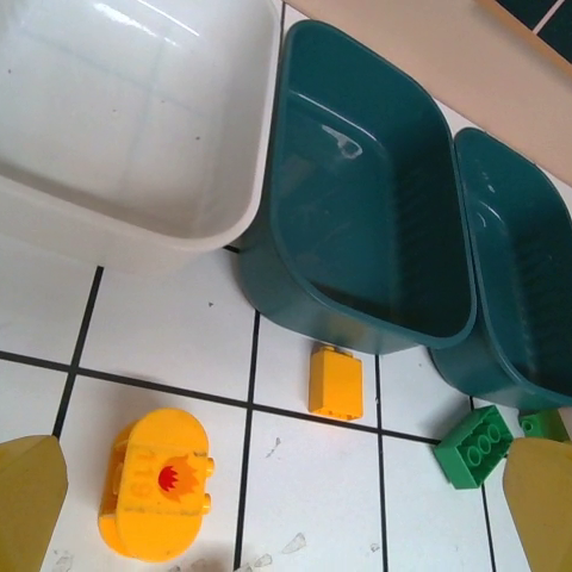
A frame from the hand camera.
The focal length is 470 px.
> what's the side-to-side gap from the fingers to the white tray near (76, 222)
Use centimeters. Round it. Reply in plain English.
The side offset from the fingertips to the white tray near (76, 222) works out to 9 centimeters to the left.
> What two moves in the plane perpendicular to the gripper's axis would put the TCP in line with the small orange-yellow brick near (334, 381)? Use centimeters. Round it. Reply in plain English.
The in-plane displacement from the gripper axis to the small orange-yellow brick near (334, 381) amounts to 3 centimeters to the right and 11 centimeters down.
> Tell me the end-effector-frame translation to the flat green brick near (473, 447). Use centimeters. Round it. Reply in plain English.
Using the gripper's own axes, the move from the fingertips to the flat green brick near (473, 447) is 14 centimeters to the right, 17 centimeters down and 18 centimeters forward.
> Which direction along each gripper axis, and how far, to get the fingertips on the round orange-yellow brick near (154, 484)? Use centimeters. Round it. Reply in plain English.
The hand-frame displacement from the fingertips to the round orange-yellow brick near (154, 484) is 6 centimeters to the left, 9 centimeters down and 7 centimeters forward.
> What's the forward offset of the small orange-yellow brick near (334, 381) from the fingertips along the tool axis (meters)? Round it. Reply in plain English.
For the fingertips to be even with the small orange-yellow brick near (334, 381), the arm must advance 0.17 meters.
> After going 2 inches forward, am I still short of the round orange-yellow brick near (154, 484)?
yes
